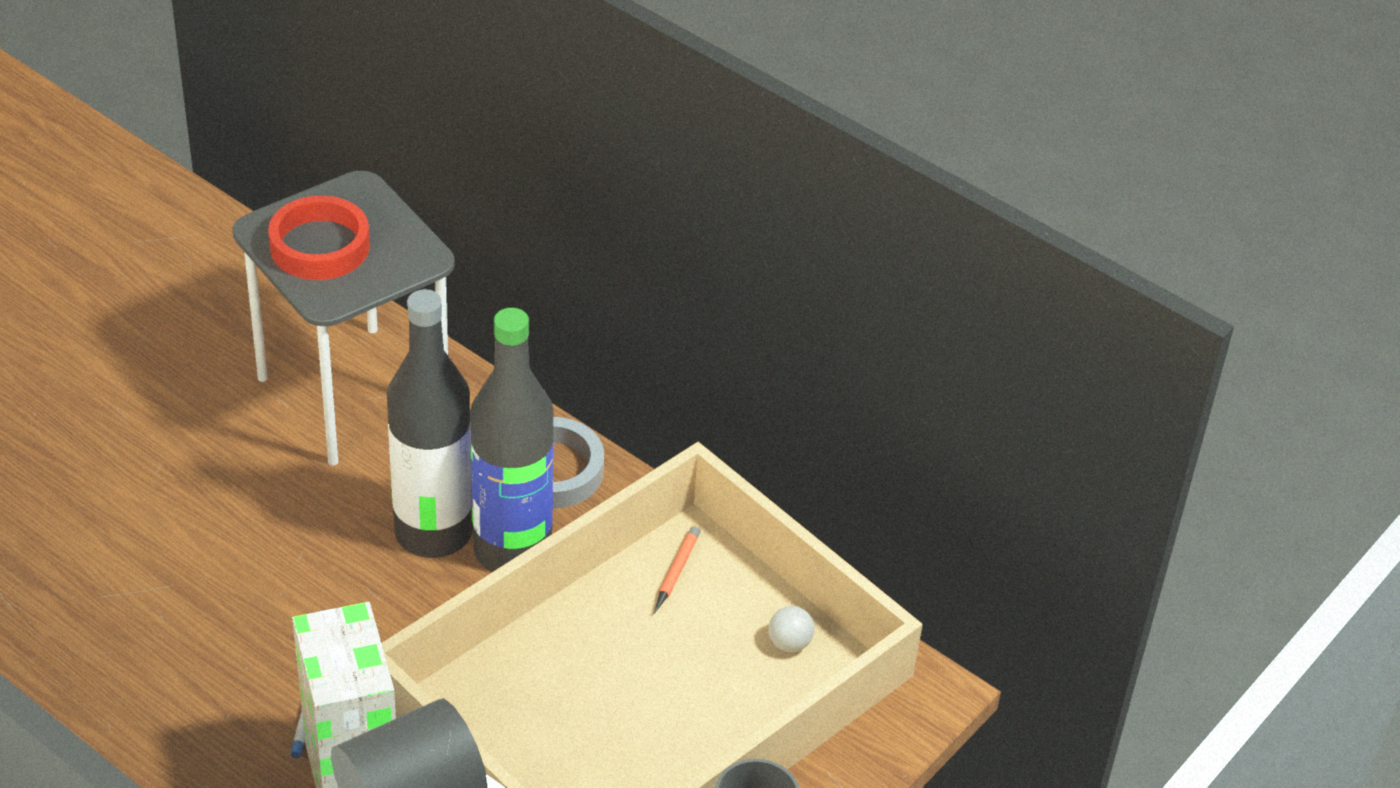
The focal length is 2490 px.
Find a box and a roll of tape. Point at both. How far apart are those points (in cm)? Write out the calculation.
Box: at (340, 681), depth ≈ 206.0 cm
Roll of tape: at (321, 262), depth ≈ 234.4 cm
Offset in the image plane ≈ 36.6 cm
Depth offset = 234.4 - 206.0 = 28.4 cm
Total distance = √(offset in the image plane² + depth offset²) = √(36.6² + 28.4²) = 46.3 cm
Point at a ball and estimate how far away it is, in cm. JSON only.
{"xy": [791, 629], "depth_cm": 229.9}
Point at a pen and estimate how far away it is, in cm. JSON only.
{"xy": [677, 566], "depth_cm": 238.2}
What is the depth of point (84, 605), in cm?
233.0
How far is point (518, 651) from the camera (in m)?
2.31
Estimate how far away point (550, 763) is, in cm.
222.5
